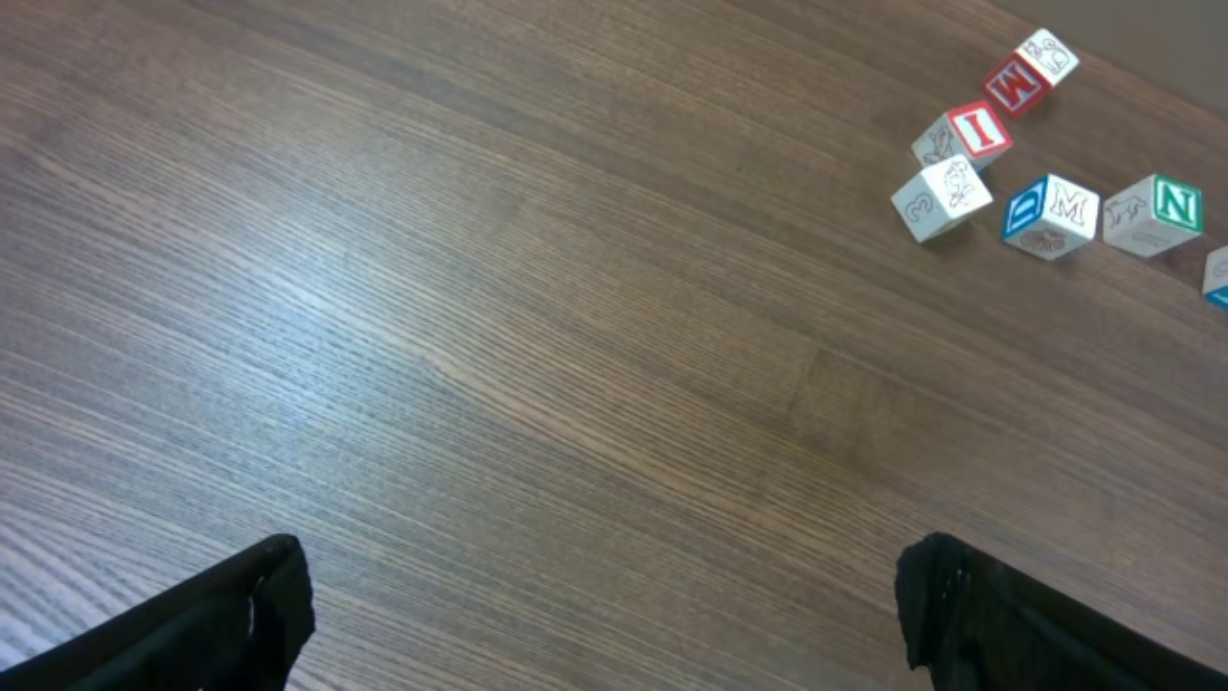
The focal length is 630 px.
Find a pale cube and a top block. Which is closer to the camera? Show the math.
Pale cube: pixel (944, 194), depth ≈ 31.3 cm
Top block: pixel (1042, 60), depth ≈ 35.0 cm
Compare the depths: 31.3 < 35.0
Closer to the camera: pale cube
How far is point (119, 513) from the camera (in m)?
0.238
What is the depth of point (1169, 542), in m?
0.309
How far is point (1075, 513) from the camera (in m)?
0.305
